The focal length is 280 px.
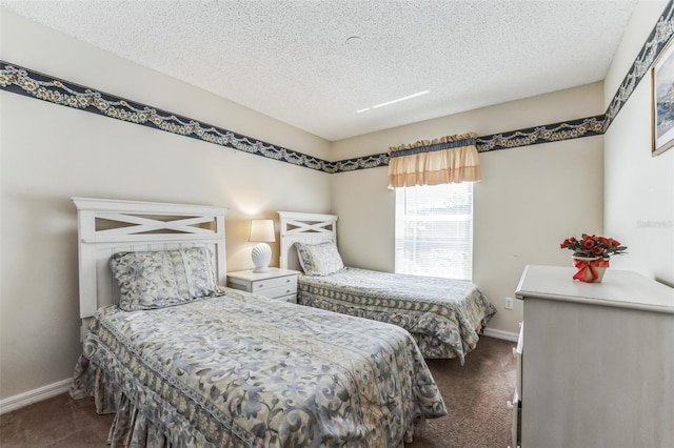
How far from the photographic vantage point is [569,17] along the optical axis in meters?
1.84

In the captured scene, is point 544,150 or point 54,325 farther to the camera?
point 544,150

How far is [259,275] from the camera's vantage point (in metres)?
2.93

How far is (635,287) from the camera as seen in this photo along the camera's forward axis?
1.17 metres

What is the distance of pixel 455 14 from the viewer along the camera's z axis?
5.96ft

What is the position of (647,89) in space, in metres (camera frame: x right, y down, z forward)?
(1.69, -0.73, 1.54)

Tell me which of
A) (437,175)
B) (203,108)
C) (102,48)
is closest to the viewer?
(102,48)

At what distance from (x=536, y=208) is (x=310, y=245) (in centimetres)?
254

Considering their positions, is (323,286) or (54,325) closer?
(54,325)

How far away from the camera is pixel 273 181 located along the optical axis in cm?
352

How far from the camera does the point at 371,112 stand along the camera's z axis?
336cm

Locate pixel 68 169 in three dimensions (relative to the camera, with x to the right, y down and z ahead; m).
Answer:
(-1.94, -0.39, 2.05)

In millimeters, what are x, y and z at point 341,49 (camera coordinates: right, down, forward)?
(36, -1342, 2182)

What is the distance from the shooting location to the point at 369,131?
4.05m

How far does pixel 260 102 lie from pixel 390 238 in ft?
7.60

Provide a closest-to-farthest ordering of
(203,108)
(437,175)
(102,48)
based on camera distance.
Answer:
1. (102,48)
2. (203,108)
3. (437,175)

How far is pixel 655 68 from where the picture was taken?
141 cm

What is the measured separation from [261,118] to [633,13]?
321cm

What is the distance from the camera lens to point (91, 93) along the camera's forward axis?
2148 mm

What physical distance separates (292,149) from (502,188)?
2586 millimetres

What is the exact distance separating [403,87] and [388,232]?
1838mm

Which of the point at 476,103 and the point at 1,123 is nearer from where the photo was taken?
the point at 1,123

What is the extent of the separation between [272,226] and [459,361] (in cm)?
224
